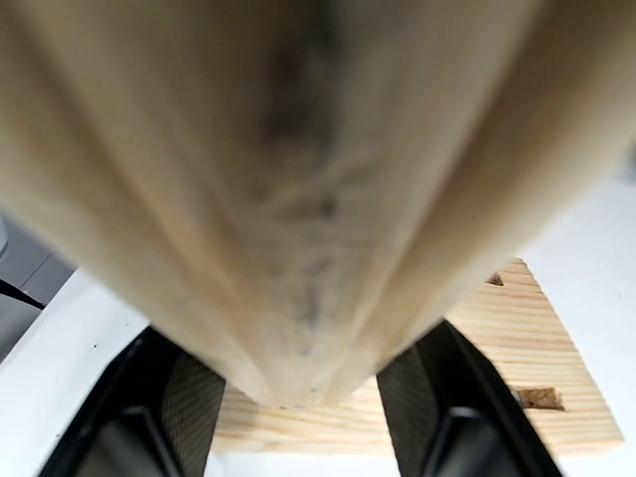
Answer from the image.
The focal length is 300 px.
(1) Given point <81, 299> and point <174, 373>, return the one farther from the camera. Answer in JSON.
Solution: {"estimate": "point <81, 299>"}
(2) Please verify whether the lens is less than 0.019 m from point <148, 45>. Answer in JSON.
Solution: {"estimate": false}
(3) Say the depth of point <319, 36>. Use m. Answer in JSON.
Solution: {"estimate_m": 0.034}
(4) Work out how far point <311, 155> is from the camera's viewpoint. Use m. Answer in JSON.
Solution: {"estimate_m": 0.040}
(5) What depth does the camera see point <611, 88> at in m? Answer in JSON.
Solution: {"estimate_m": 0.045}
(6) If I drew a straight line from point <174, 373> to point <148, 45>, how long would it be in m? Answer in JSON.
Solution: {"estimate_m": 0.057}
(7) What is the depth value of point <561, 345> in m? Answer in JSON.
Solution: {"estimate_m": 0.163}
